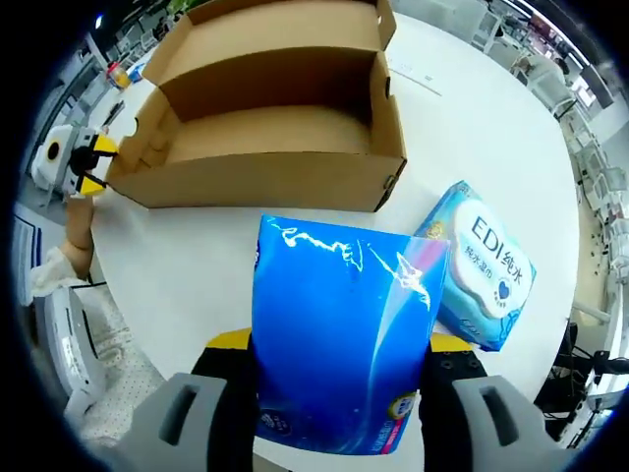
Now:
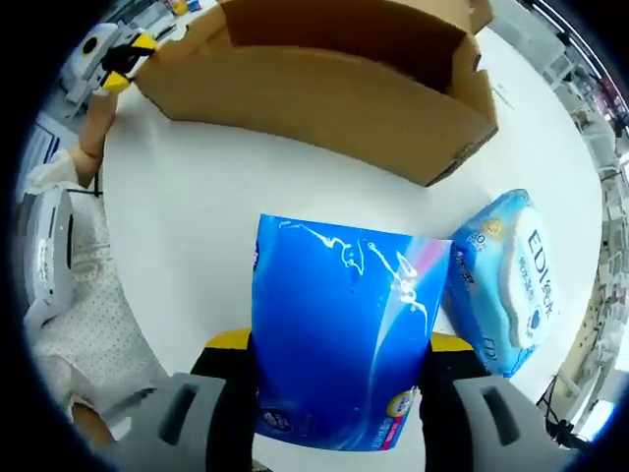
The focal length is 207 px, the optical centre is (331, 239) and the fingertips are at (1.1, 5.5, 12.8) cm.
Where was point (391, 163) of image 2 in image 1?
[339, 203]
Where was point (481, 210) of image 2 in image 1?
[429, 213]
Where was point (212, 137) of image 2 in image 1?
[190, 218]
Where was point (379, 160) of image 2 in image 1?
[329, 204]
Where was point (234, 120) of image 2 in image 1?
[204, 202]
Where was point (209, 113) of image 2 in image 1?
[181, 200]
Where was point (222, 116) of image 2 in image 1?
[193, 201]
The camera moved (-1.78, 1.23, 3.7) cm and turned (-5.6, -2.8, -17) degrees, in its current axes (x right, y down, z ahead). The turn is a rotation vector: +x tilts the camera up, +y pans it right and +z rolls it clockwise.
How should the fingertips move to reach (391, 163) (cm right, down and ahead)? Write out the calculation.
In image 1: (339, 203)
Lens distortion: too large to triangulate
Depth by eye: about 14.4 cm
Right of the camera: about 4.5 cm
Down from the camera: about -5.7 cm
From the fingertips = (right, down, depth) - fingertips = (4.5, -5.7, 14.4) - (1.1, 5.5, 12.8) = (3.4, -11.2, 1.6) cm
Is that point where the fingertips would close? no
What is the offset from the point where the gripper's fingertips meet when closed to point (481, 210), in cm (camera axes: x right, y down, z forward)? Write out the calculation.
In image 1: (429, 213)
Lens distortion: too large to triangulate
Depth by eye: about 14.2 cm
Right of the camera: about 12.8 cm
Down from the camera: about -2.5 cm
From the fingertips = (right, down, depth) - fingertips = (12.8, -2.5, 14.2) - (1.1, 5.5, 12.8) = (11.7, -8.0, 1.4) cm
Is that point where the fingertips would close? no
